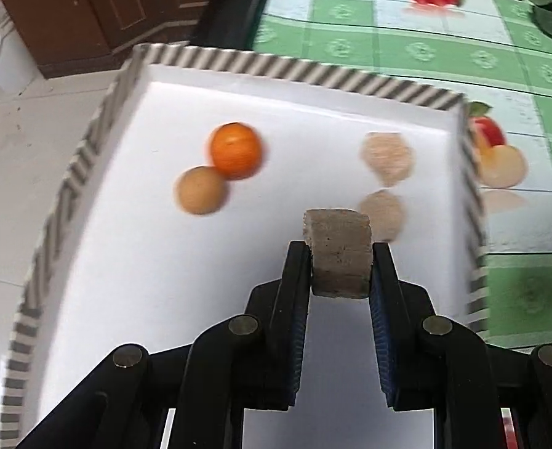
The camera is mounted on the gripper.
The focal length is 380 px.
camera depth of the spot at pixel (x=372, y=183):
22.5cm
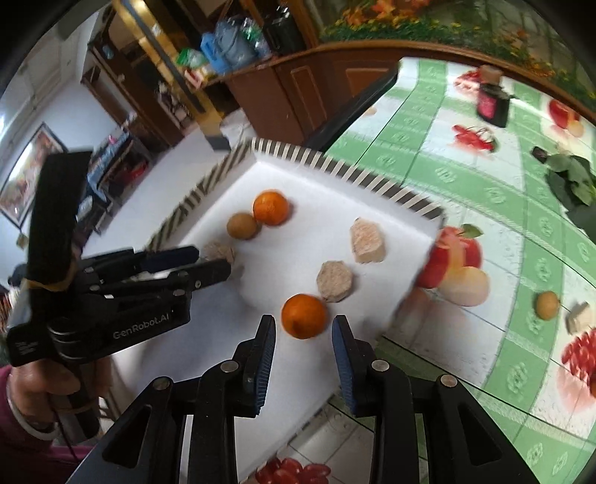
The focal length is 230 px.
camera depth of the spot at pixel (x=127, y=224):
213.9cm
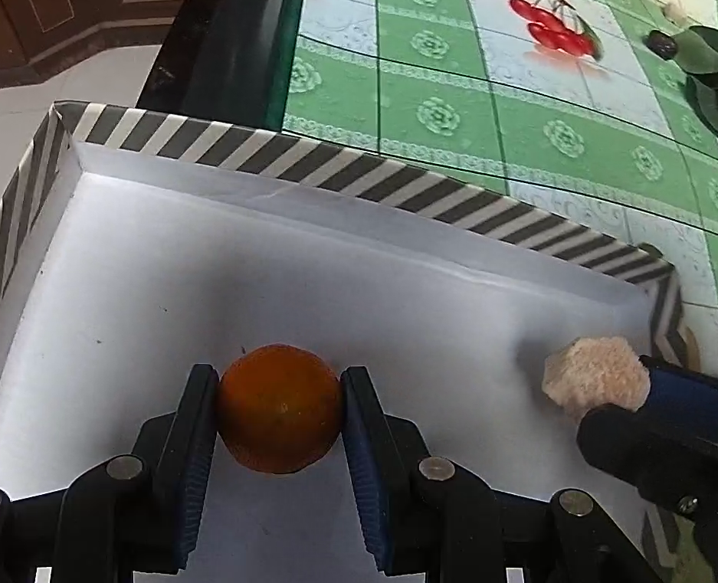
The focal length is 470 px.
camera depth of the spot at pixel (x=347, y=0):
22.6cm
